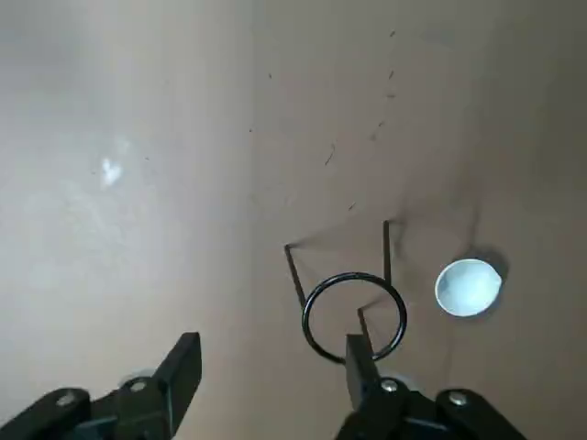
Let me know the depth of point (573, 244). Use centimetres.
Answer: 37.4 centimetres
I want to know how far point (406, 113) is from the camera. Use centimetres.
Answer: 34.7 centimetres
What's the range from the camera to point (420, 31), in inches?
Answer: 12.8 inches
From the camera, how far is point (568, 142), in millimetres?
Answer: 346 millimetres
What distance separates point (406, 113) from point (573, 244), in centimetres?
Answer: 22.9 centimetres
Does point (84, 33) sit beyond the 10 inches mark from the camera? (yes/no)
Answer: Yes
